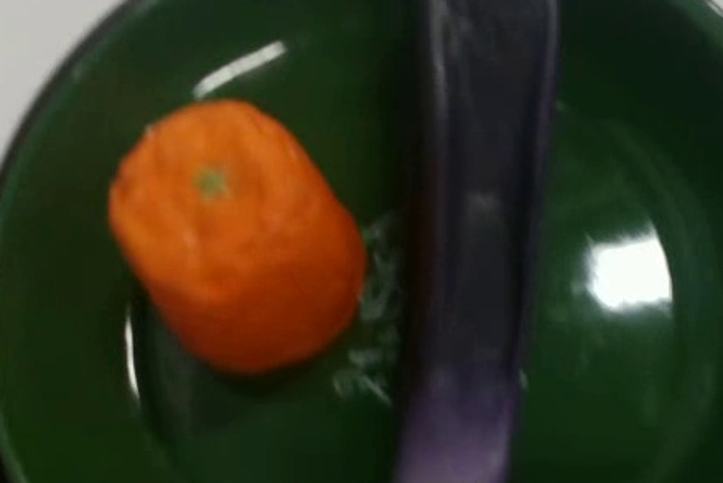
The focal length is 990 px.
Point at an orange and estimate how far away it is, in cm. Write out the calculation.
Location: (237, 238)
Edges: (160, 121), (314, 353)
Span in the image = sqrt((314 - 160)^2 + (353 - 121)^2) = 278 px
Actual span ≈ 6.9 cm
Depth = focal length * actual span / span in the image = 990 * 6.9 / 278 = 24.6 cm
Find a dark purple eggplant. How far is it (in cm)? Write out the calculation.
Location: (489, 28)
Edges: (414, 302), (531, 309)
Span in the image = sqrt((531 - 414)^2 + (309 - 302)^2) = 117 px
Actual span ≈ 2.9 cm
Depth = focal length * actual span / span in the image = 990 * 2.9 / 117 = 24.5 cm
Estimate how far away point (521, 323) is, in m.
0.243
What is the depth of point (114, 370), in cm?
27.0
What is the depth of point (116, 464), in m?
0.259
